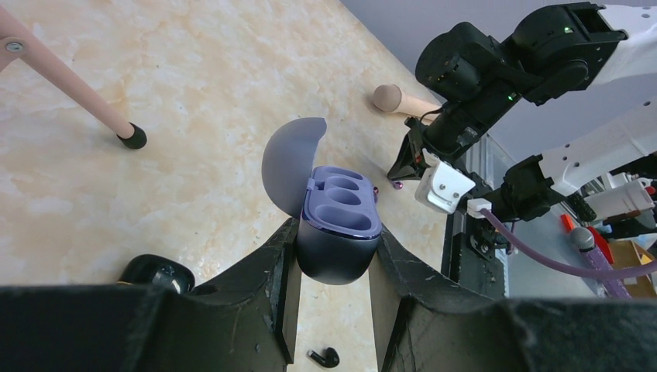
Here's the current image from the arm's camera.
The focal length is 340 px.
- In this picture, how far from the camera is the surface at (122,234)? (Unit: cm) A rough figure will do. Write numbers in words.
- Twenty-seven centimetres
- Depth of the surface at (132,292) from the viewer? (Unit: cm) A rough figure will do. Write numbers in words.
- Three centimetres
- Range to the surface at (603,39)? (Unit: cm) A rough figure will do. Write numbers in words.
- Thirty centimetres
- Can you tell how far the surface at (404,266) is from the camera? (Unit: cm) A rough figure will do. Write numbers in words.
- Nine centimetres
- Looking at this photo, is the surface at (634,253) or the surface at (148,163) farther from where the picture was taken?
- The surface at (634,253)
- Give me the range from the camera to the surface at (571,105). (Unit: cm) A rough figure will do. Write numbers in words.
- Seventy-six centimetres
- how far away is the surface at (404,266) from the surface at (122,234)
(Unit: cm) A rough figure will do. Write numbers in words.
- Twenty-six centimetres
